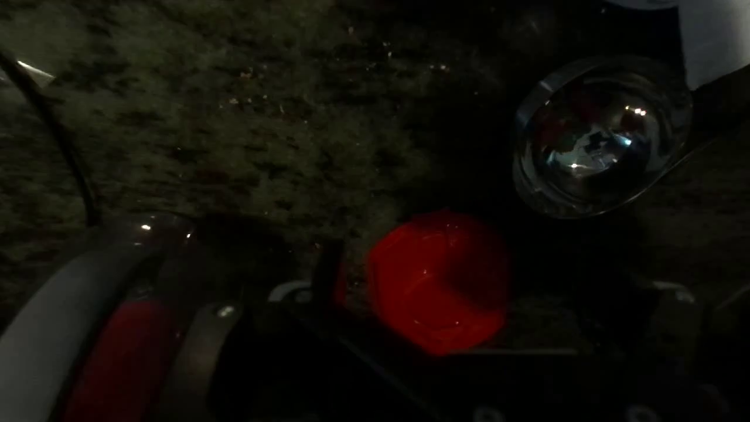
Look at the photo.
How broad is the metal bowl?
117 millimeters
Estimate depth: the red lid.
416 millimeters
